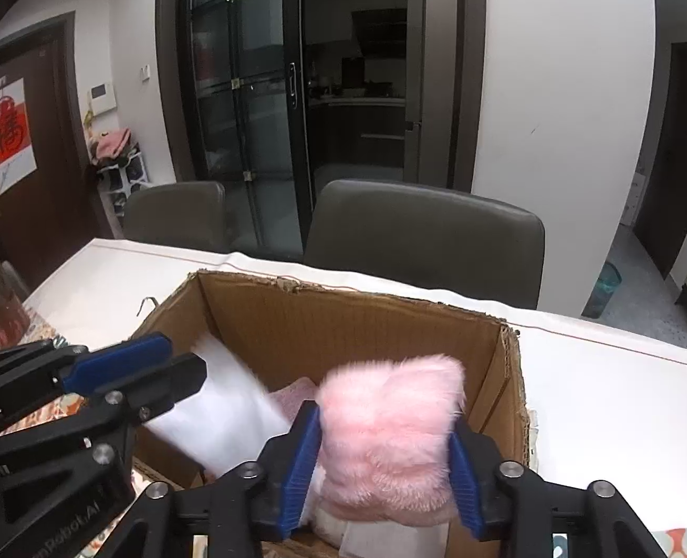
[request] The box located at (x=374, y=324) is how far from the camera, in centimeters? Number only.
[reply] 20.7
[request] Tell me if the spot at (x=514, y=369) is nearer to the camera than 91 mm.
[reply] No.
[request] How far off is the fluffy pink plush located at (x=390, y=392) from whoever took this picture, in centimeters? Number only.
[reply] 11.6
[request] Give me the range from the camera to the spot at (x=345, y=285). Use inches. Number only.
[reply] 18.1
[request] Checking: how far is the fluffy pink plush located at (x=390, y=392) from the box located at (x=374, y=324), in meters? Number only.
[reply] 0.092
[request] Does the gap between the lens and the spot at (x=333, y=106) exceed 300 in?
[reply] No.
